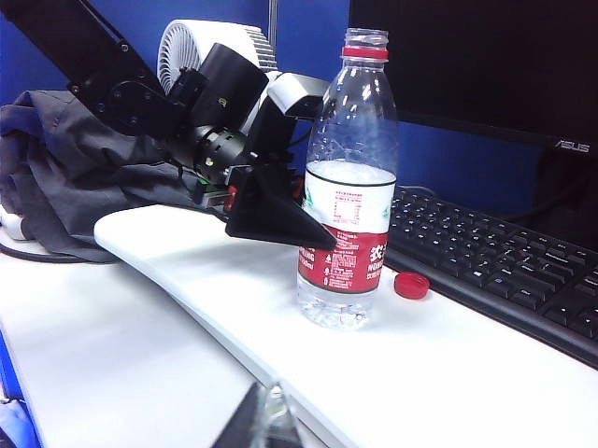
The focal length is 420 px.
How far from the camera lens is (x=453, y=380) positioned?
0.30 meters

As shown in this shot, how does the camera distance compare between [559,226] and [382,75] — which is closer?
[382,75]

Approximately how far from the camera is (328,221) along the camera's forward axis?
1.028 feet

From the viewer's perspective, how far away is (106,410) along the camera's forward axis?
1.047ft

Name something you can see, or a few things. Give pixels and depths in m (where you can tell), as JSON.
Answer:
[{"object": "bottle", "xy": [351, 186], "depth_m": 0.298}, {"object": "red cap", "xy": [411, 286], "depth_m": 0.404}, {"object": "white fan", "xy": [202, 47]}]

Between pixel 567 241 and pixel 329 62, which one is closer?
pixel 567 241

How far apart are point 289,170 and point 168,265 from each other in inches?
6.59

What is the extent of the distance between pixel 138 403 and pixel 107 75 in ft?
0.87

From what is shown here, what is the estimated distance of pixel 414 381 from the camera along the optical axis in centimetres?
30.0

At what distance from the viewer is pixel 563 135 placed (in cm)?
41.4

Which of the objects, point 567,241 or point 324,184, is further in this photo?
point 567,241

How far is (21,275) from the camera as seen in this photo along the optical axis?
490mm

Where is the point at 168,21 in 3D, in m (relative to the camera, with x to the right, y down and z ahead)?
(-0.250, -0.372, 0.787)

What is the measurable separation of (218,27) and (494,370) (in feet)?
2.07

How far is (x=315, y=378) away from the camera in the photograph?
29.8 cm

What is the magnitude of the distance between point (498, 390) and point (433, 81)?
1.156ft

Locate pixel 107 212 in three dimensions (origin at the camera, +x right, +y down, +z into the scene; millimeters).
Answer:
(-257, -14, 559)

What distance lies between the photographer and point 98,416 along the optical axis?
0.31 metres
